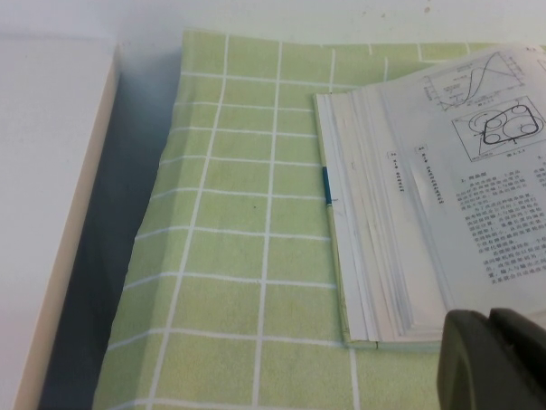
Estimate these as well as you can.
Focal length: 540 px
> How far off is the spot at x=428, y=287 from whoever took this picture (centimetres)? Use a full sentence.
The distance between the lens and the spot at x=428, y=287 is 30.5 cm.
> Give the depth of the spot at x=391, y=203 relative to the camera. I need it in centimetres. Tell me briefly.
The spot at x=391, y=203 sits 36.6 cm from the camera.
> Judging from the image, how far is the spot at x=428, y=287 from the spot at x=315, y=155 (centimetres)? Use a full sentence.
The spot at x=428, y=287 and the spot at x=315, y=155 sit about 15.5 cm from each other.
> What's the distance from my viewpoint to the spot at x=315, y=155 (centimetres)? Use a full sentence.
The image puts the spot at x=315, y=155 at a depth of 42.4 cm.
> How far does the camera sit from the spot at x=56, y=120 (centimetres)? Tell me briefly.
The camera depth at the spot at x=56, y=120 is 45.6 cm.
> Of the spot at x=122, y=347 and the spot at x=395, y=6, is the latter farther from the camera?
yes
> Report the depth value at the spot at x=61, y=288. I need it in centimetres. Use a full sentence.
The distance from the camera to the spot at x=61, y=288 is 33.6 cm.
